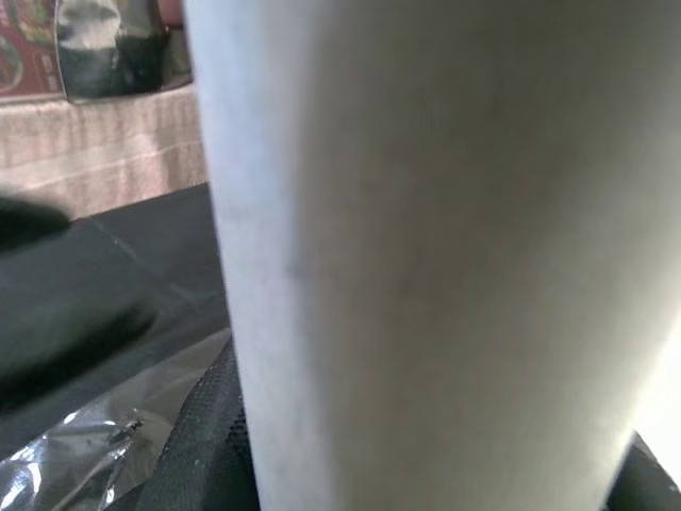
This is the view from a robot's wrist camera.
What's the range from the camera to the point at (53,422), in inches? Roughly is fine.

~8 in

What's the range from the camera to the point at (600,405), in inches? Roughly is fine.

~2 in

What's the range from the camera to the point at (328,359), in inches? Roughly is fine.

~2 in

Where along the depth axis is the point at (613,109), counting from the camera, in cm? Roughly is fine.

~4 cm

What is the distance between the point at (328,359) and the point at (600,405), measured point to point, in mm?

~36 mm

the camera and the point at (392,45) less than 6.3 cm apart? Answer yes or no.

yes

